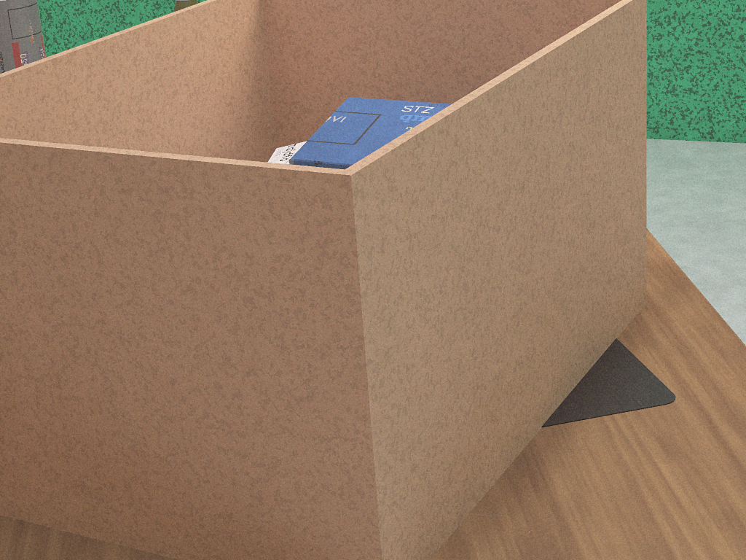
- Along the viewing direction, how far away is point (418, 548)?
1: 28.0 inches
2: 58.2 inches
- 1
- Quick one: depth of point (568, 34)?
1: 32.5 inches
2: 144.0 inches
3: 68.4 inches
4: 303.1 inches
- 1
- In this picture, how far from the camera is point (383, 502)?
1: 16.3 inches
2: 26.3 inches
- 2
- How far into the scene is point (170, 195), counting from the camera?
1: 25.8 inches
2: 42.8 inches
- 1
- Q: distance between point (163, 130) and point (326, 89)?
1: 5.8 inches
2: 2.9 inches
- 1
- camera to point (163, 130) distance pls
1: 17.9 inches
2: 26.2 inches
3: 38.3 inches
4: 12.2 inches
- 3
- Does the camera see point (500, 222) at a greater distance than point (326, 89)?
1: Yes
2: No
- 2
